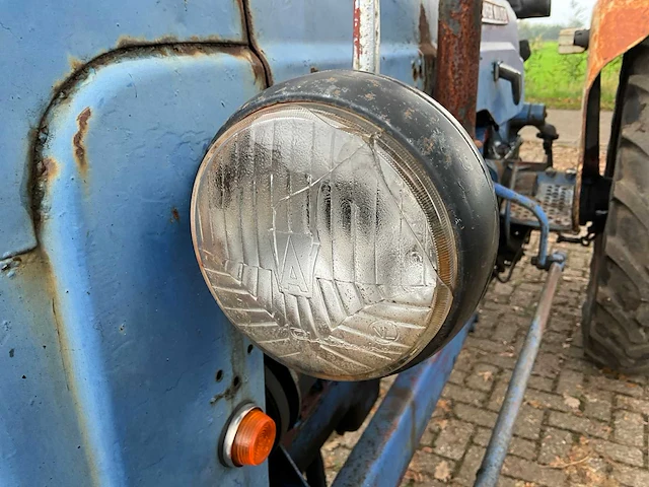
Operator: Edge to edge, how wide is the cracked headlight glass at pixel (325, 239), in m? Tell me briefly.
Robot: The physical width of the cracked headlight glass at pixel (325, 239) comes out to 0.16 meters.
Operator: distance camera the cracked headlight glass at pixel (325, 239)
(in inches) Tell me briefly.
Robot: In camera coordinates, the cracked headlight glass at pixel (325, 239) has a depth of 20 inches.
